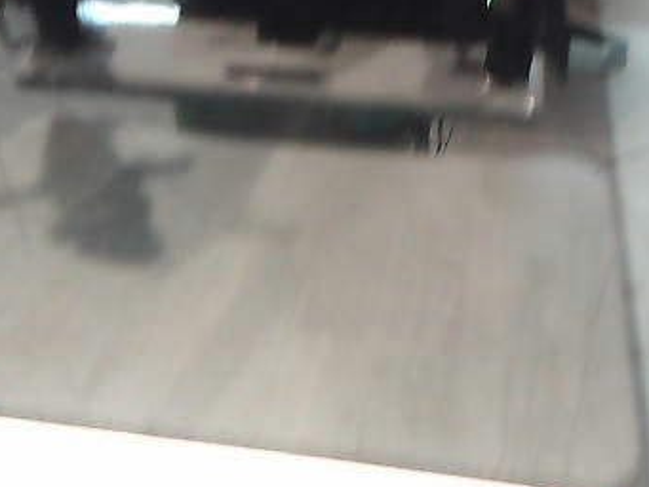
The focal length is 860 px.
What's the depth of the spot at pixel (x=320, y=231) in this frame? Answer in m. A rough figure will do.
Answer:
0.57 metres.
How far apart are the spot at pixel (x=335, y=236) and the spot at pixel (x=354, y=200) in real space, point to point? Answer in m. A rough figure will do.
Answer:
0.03 metres.
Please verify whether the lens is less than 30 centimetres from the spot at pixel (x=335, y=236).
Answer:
Nope.
